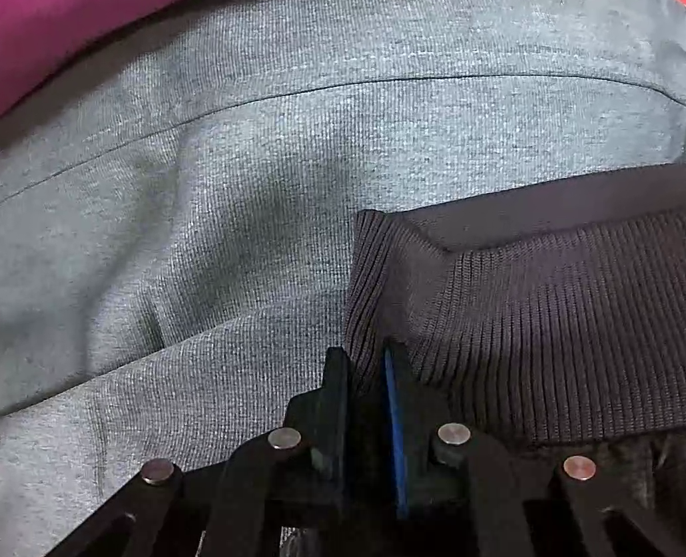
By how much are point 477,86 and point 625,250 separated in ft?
0.239

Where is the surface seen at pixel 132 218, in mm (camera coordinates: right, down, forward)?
(-81, -22, 142)

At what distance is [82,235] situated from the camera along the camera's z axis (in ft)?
0.477

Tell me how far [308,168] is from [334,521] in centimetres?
10.3

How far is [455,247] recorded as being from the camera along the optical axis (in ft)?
0.414

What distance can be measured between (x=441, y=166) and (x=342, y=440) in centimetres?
9.1

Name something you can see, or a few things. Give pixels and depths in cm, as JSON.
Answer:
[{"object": "grey cloth", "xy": [294, 141], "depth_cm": 12.7}, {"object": "dark jacket", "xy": [660, 328], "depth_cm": 8.2}]

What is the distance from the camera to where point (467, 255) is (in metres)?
0.125

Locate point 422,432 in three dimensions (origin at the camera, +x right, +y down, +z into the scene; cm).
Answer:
(1.6, 3.2, 7.9)

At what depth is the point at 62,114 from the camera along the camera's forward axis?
13.1 centimetres

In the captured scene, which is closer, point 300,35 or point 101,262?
point 300,35

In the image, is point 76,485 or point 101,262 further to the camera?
point 101,262

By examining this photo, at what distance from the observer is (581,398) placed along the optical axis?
0.262 ft

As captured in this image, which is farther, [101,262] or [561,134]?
[101,262]

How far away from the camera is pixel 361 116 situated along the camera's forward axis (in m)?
0.125

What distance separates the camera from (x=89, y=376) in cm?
13.4

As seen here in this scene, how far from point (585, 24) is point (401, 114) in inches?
3.81

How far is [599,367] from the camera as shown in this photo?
0.273 feet
